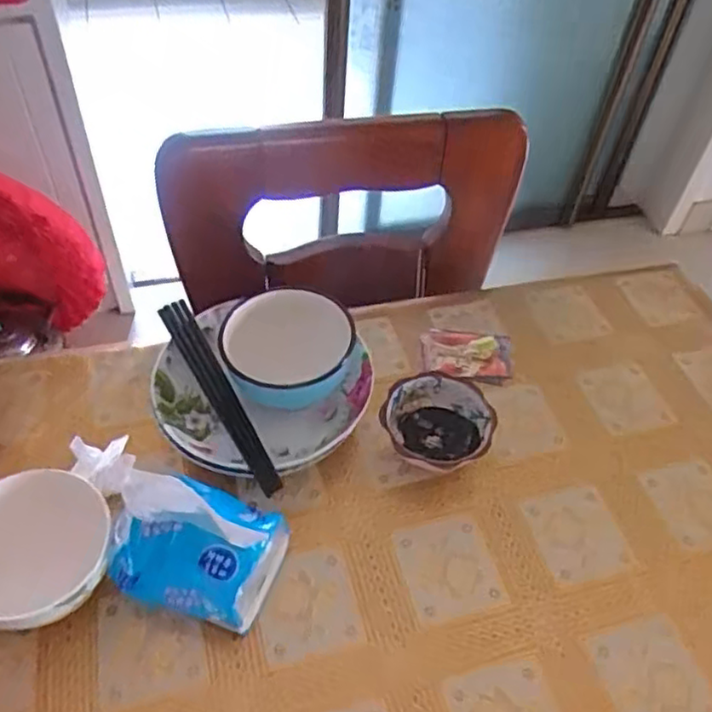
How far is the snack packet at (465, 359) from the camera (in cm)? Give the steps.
Opposite edges: (421, 352), (511, 362)
True size ≈ 9.6 cm
Size in pixels = √((511 − 421)² + (362 − 352)²) = 91 px
Focal length ≈ 670 px
Depth = focal length × true size / size in pixels = 670 × 9.6 / 91 = 70.7 cm
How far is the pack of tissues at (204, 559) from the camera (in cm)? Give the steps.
Opposite edges: (116, 518), (274, 580)
True size ≈ 12.7 cm
Size in pixels = √((274 − 116)² + (580 − 518)²) = 170 px
Depth = focal length × true size / size in pixels = 670 × 12.7 / 170 = 50.1 cm
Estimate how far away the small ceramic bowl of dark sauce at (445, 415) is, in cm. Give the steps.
Opposite edges: (380, 421), (498, 421)
True size ≈ 11.0 cm
Size in pixels = 498 − 380 = 118 px
Depth = focal length × true size / size in pixels = 670 × 11.0 / 118 = 62.5 cm
